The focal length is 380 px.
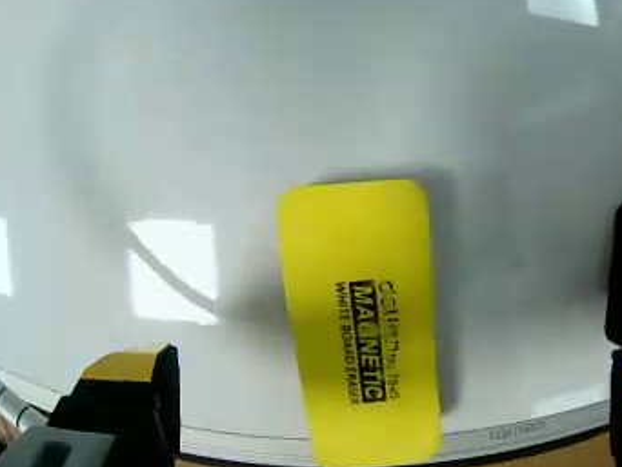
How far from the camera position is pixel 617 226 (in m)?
0.135

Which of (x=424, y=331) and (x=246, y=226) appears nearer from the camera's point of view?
(x=424, y=331)

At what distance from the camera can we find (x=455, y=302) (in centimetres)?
14.7

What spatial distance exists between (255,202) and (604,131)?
15.9 centimetres

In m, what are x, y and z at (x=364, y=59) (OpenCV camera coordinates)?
(0.020, -0.070, 0.142)

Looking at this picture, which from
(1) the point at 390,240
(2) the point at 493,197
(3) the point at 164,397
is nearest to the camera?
(3) the point at 164,397

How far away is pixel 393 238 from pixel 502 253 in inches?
2.23

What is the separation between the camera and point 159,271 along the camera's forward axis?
0.156m

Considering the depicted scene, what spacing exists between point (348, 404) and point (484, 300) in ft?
0.229

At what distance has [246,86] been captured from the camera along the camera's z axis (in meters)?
0.147

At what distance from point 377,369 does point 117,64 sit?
169 millimetres

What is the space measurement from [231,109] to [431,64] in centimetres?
8.4

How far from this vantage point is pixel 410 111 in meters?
0.142

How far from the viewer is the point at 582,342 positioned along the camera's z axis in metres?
0.143

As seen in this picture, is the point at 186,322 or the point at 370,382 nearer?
the point at 370,382

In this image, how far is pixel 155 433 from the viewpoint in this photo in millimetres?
79

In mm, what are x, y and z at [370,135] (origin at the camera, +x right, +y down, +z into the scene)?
(22, -38, 144)

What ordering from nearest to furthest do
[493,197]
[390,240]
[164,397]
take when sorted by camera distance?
[164,397], [390,240], [493,197]

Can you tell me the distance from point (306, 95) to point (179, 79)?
0.188ft

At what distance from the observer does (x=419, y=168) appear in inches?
5.64

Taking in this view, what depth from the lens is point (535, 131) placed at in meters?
0.137

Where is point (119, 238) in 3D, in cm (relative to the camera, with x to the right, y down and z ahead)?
(-8.7, 0.5, 15.7)

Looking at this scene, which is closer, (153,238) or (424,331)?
(424,331)
